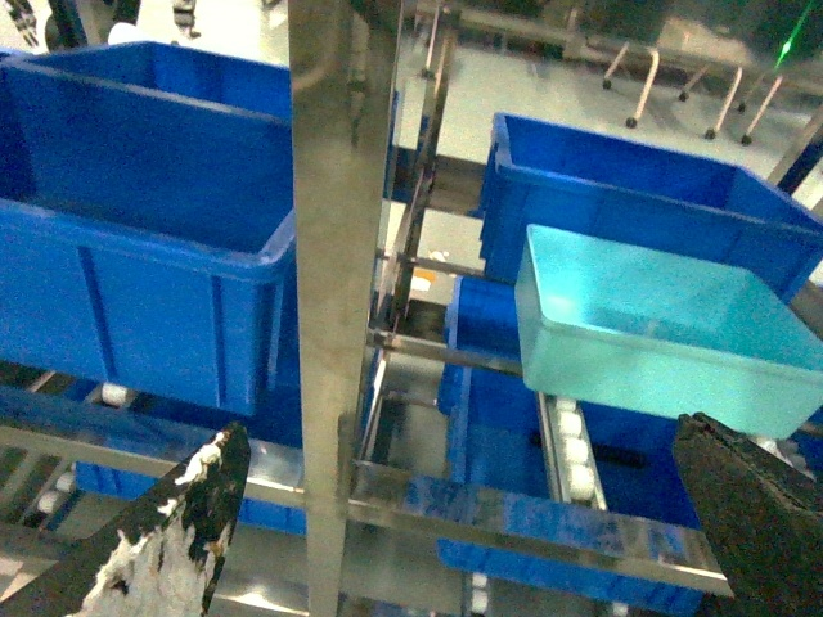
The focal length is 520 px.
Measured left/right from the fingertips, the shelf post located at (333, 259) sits 1.9 inches left.
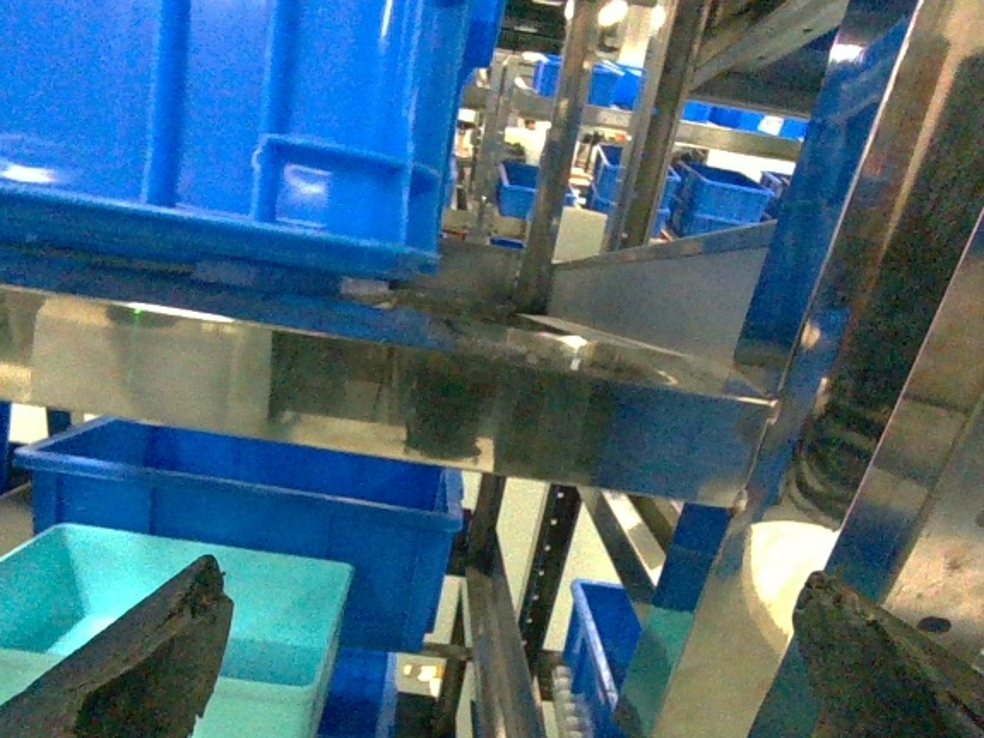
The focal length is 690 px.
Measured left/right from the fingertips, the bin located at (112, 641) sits 1.9 inches left.
